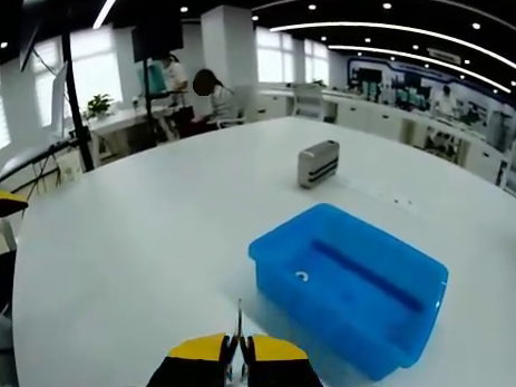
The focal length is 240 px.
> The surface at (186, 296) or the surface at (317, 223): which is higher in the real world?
It's the surface at (317, 223).
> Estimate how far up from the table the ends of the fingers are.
The drop is 6.3 cm.
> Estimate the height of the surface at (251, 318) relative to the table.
Its height is 0.0 cm.
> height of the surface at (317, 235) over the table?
Its height is 1.8 cm.
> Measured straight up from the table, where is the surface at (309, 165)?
Its height is 4.6 cm.
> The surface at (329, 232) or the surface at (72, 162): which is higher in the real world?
It's the surface at (72, 162).
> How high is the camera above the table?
It's 18.4 cm up.
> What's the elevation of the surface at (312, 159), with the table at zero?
Its height is 5.6 cm.
